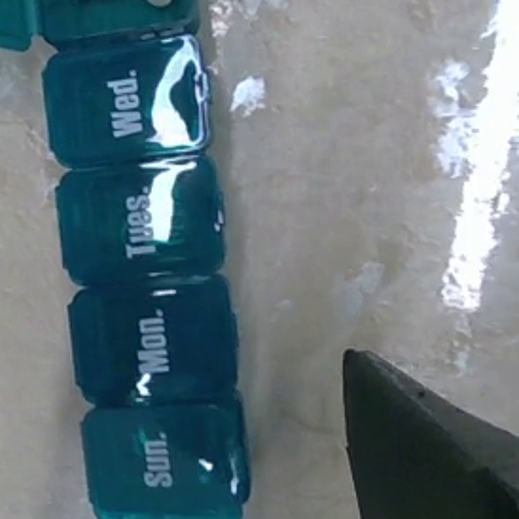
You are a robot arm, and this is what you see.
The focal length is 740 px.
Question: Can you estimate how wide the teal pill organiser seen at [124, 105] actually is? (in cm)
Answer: 2.7 cm

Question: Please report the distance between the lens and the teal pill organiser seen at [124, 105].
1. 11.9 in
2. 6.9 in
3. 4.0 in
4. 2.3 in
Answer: 2. 6.9 in

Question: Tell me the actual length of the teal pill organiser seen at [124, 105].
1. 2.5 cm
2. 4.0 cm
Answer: 2. 4.0 cm

